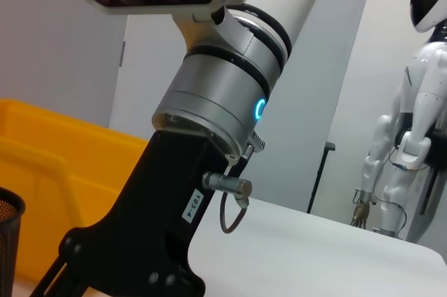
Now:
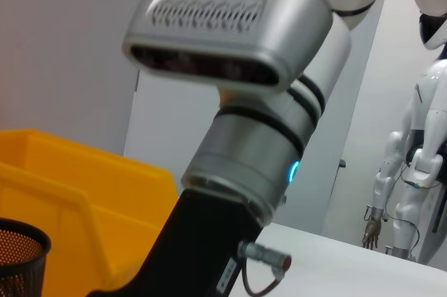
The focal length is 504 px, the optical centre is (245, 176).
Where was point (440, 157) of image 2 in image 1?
[428, 140]
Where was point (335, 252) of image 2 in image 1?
[320, 228]
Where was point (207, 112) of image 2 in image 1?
hidden
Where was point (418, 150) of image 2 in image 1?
[406, 132]
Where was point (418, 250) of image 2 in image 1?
[405, 232]
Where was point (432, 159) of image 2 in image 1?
[420, 141]
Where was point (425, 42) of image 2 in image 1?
[416, 24]
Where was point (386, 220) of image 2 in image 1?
[374, 203]
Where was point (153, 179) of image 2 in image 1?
[135, 150]
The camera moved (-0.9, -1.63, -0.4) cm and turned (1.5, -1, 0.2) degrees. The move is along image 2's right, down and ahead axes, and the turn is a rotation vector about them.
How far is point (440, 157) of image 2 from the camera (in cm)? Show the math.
Match in image 1: (428, 140)
Lens distortion: small
Without the rotation = (428, 140) rotated by (-1.5, 1, -0.2) degrees = (438, 152)
Shift in y = 152 - 157 = -5 px, too small to triangulate
Depth ≈ 182.4 cm
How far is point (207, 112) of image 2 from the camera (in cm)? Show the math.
Match in image 1: hidden, so can't triangulate
Depth ≈ 90.1 cm
